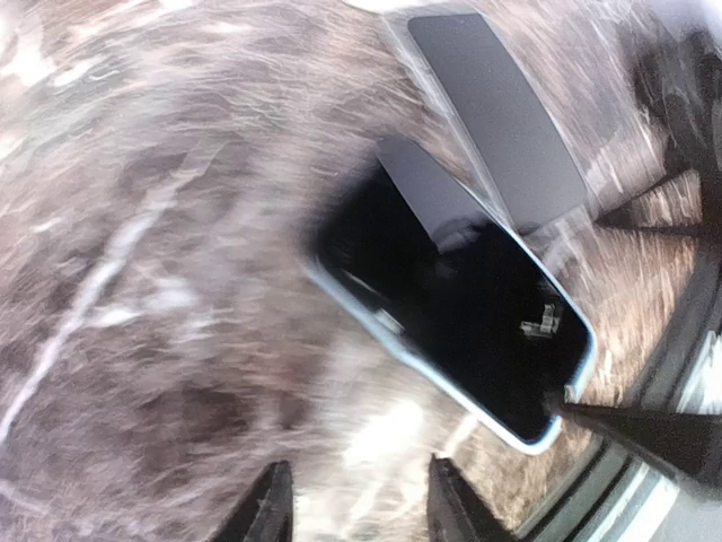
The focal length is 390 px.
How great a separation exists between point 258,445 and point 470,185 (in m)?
0.156

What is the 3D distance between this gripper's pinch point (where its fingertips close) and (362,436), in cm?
6.3

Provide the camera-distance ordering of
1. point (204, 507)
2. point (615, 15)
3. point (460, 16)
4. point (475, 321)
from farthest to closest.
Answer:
1. point (615, 15)
2. point (460, 16)
3. point (475, 321)
4. point (204, 507)

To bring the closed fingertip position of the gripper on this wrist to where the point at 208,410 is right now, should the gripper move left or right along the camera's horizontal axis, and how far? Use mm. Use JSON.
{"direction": "left", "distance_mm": 60}

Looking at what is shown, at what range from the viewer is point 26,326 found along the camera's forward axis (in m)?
0.127

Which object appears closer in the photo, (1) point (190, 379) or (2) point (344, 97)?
(1) point (190, 379)

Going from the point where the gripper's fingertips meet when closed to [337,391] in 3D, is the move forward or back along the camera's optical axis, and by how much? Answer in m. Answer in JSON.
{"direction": "forward", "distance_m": 0.062}

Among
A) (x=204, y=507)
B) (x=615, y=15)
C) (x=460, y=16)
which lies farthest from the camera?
(x=615, y=15)

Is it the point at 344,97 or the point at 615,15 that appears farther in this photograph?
the point at 615,15

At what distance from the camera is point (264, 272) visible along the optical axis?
15.6 centimetres

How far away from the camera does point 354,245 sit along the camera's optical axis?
166 mm

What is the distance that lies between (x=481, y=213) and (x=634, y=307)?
12.8 cm

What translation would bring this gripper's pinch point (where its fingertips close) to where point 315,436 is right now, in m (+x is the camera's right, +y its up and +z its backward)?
(-0.017, -0.013, -0.057)

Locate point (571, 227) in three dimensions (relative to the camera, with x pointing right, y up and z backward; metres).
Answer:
(0.126, 0.026, -0.197)

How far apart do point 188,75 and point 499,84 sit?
176mm

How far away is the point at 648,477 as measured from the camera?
0.597ft

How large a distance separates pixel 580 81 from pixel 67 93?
32.9 cm

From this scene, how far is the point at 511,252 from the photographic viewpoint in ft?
0.588

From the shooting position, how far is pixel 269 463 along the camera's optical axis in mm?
143

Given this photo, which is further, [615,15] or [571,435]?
[615,15]

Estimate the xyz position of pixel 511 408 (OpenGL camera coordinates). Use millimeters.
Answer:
(75, -63, -163)

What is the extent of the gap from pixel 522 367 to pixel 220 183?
16.1cm

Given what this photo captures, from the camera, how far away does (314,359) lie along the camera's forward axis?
0.155 meters

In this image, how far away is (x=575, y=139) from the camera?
21.3 centimetres

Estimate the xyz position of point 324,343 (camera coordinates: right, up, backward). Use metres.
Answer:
(-0.011, -0.029, -0.157)

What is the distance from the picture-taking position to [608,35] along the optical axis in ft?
0.846

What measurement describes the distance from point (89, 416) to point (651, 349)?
316 mm
